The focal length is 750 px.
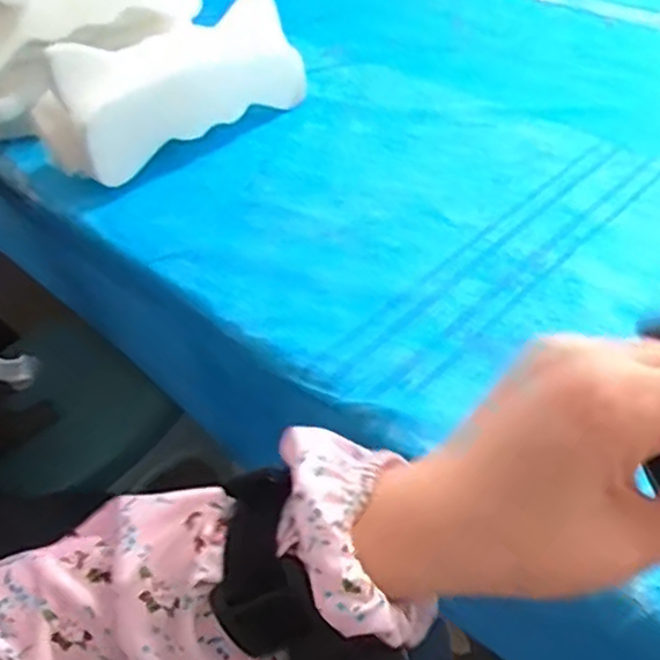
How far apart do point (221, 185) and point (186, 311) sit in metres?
0.171

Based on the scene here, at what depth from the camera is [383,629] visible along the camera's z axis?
0.734 ft

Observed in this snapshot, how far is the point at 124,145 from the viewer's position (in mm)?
809

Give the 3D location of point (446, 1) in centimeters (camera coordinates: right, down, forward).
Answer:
(15.7, -43.6, 102.4)

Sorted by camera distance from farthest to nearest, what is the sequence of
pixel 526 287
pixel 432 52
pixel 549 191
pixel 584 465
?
1. pixel 432 52
2. pixel 549 191
3. pixel 526 287
4. pixel 584 465

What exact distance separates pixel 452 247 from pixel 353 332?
5.14 inches

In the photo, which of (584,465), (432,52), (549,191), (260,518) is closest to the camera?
(584,465)

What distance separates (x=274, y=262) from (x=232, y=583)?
447 mm

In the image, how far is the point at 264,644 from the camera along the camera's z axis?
0.841ft

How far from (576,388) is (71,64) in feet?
2.317

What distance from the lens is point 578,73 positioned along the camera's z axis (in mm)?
856

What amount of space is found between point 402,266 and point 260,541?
425 millimetres

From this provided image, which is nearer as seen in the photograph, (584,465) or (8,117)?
(584,465)

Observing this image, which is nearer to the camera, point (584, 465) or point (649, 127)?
point (584, 465)

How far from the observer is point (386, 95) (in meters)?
0.891

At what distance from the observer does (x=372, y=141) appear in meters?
0.815

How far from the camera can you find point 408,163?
2.543 ft

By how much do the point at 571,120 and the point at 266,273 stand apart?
1.211 feet

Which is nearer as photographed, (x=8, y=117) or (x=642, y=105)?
(x=642, y=105)

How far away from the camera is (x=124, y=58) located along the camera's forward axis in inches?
32.05

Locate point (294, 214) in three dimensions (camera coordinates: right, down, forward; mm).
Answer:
(-32, -109, 733)

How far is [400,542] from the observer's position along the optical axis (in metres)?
0.236

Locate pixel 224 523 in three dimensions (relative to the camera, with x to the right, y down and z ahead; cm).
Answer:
(-3.6, 6.7, 26.1)
